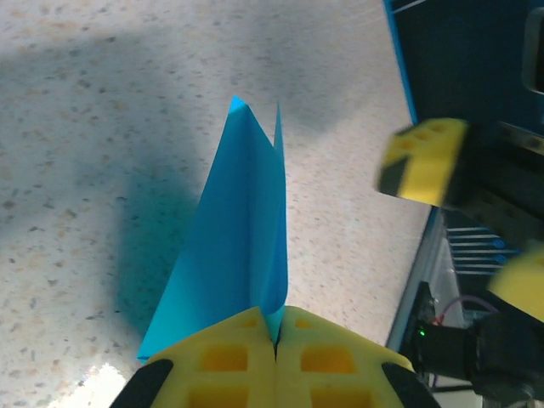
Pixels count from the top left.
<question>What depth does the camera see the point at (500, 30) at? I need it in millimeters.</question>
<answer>491 mm</answer>
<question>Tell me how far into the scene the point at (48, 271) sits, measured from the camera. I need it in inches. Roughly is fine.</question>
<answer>5 in</answer>
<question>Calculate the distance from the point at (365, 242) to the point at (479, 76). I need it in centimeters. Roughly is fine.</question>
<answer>38 cm</answer>
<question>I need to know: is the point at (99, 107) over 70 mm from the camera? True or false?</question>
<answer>true</answer>
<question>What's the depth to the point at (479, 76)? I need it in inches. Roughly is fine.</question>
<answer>21 in</answer>
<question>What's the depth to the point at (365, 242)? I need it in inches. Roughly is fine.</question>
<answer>14 in</answer>
